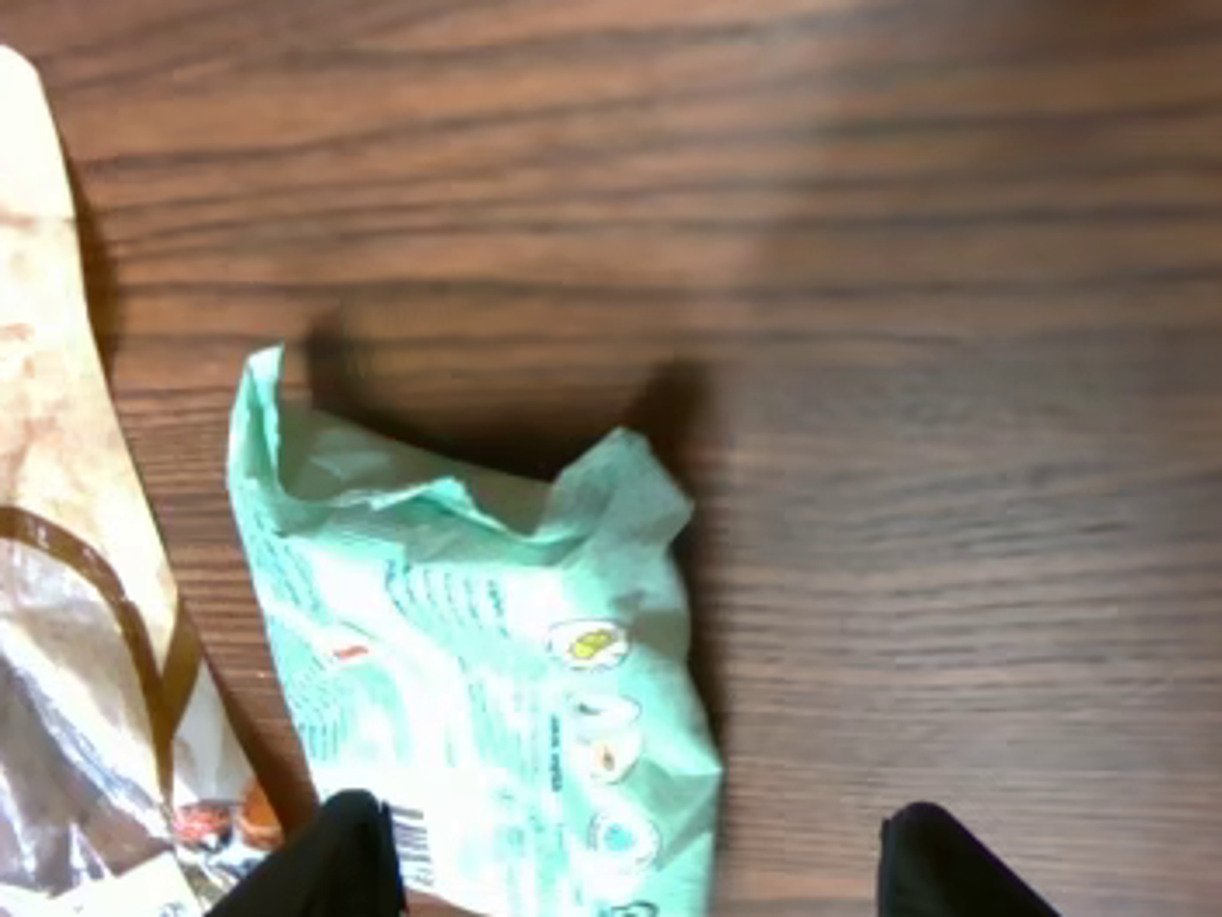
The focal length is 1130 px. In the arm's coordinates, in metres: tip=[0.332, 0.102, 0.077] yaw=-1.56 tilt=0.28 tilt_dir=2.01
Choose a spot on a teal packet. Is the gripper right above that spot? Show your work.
Teal packet: at (470, 588)
Going straight down, the gripper lands at: (814, 393)
Error right in the image ≈ -0.041 m
Error up in the image ≈ -0.020 m
Image right, in the arm's axes = (cos(yaw), sin(yaw)) = (cos(-1.56), sin(-1.56)) = (0.011, -1.000)
Image up, in the arm's axes = (-sin(yaw), cos(yaw)) = (1.000, 0.011)
Move = error right × image right + error up × image up = -0.041 × (0.011, -1.000) + (-0.020) × (1.000, 0.011) = (-0.020, 0.041) m
New position = tip + move = (0.332, 0.102) + (-0.020, 0.041) = (0.312, 0.143) m
Distance to move = √((-0.020)² + 0.041²) = 0.046 m
Lined up (within 0.02 m)? 0.046 ≥ 0.02, so no
